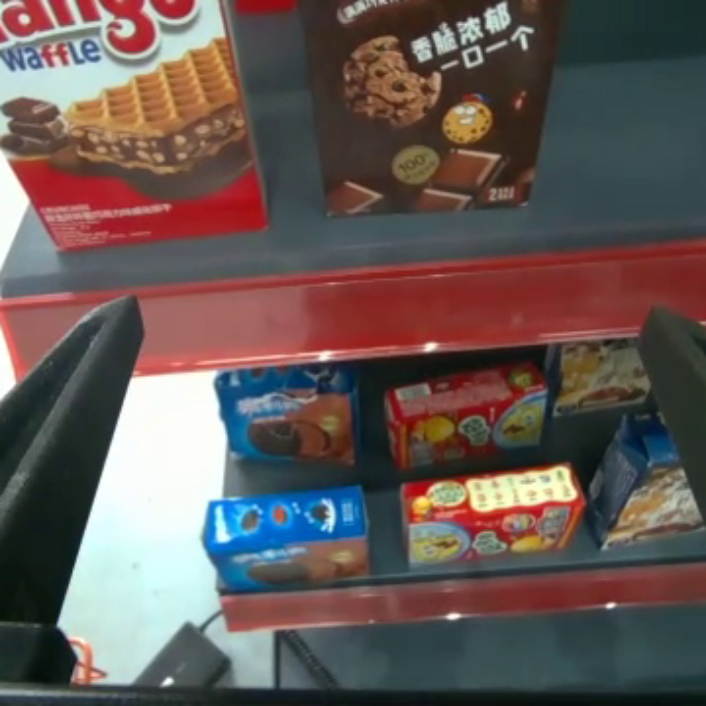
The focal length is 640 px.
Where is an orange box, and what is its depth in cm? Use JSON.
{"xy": [463, 414], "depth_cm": 62.0}
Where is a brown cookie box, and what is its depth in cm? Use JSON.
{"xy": [381, 114], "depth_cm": 24.1}
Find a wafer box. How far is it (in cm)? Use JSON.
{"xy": [100, 81], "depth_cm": 22.2}
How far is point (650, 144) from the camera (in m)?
0.31
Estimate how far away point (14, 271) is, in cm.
29.3
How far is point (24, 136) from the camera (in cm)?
23.9
